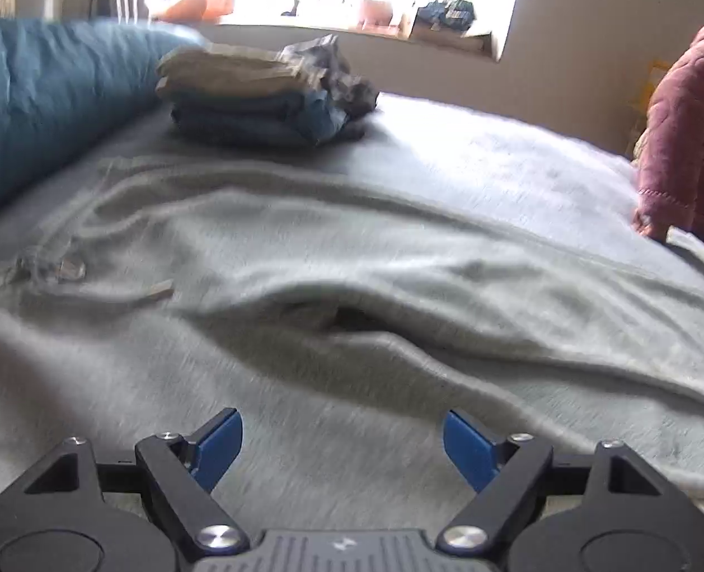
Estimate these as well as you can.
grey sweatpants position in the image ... (339, 282)
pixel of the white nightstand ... not in this picture
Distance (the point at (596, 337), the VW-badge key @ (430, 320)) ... not visible
